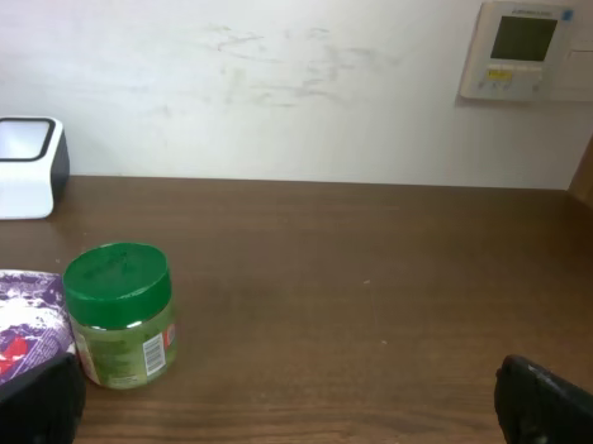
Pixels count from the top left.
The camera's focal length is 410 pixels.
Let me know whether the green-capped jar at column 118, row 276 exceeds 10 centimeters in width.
No
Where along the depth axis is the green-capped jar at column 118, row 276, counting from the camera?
It's 26.5 centimeters away.
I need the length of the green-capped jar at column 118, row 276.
It's 9.9 centimeters long.
